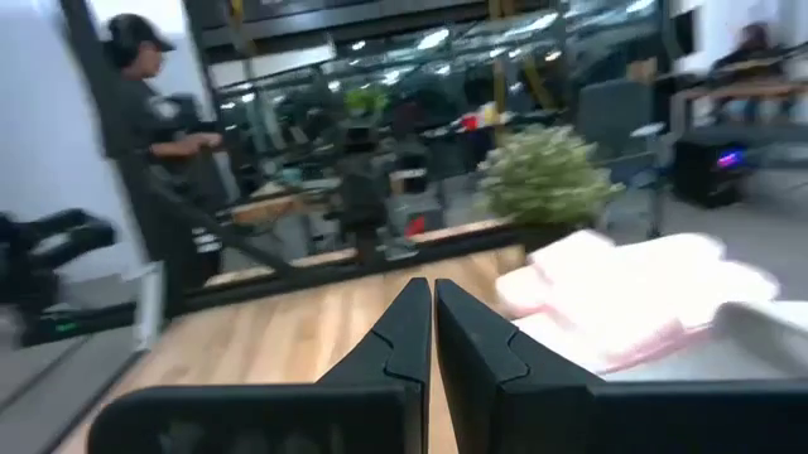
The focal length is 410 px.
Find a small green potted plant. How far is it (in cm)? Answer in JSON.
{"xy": [546, 189], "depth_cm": 58.1}
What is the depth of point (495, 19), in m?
4.89
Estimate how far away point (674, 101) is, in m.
4.24
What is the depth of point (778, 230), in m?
2.89
